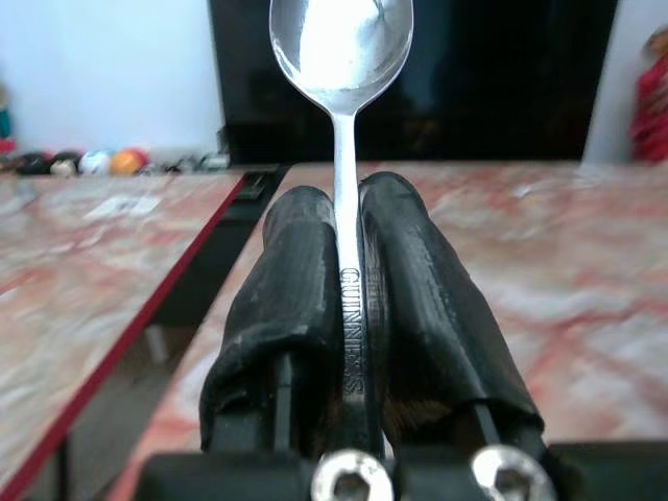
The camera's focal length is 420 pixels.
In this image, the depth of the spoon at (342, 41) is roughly 12.1 cm.
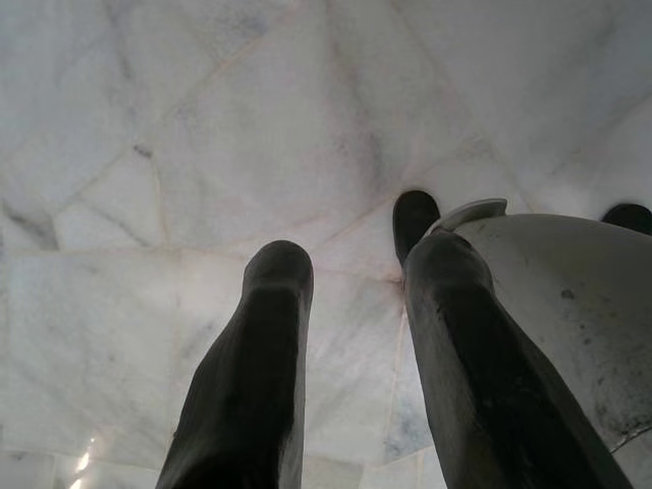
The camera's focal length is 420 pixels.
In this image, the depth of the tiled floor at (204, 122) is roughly 60.1 cm.
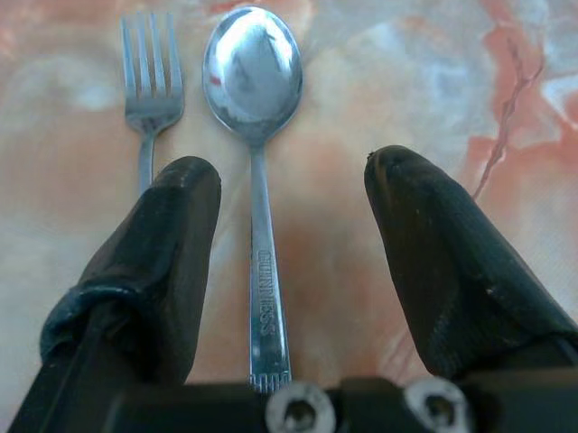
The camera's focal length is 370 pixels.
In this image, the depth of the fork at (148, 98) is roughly 15.1 cm.
